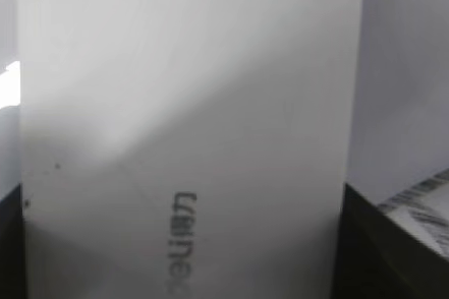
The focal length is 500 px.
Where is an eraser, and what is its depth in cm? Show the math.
Pixel: (186, 128)
Edges: (21, 120), (350, 120)
Span in pixels = 350 − 21 = 329 px
Physical span ≈ 5.8 cm
Distance = focal length × physical span / span in pixels = 500 × 5.8 / 329 = 8.8 cm
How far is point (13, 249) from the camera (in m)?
0.089
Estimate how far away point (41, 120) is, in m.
0.087
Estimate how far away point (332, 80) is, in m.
0.087
